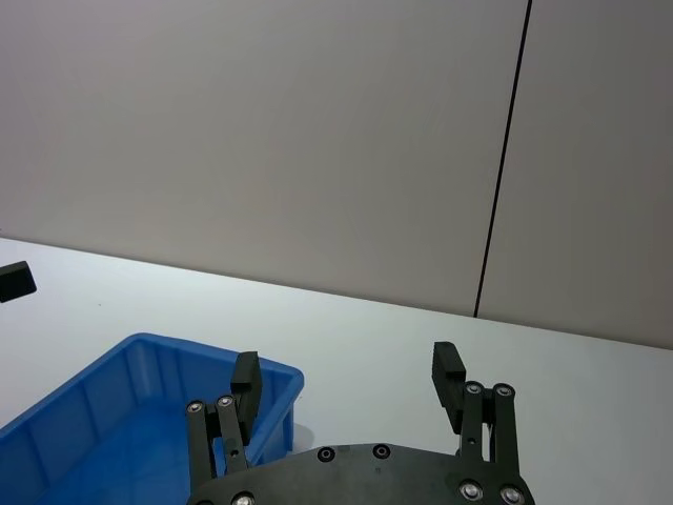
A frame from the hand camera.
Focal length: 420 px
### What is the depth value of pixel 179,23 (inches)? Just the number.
22.0

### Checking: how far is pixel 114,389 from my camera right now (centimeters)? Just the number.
37.3

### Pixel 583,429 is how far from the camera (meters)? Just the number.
0.394

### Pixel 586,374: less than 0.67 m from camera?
yes

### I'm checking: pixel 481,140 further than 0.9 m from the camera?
no

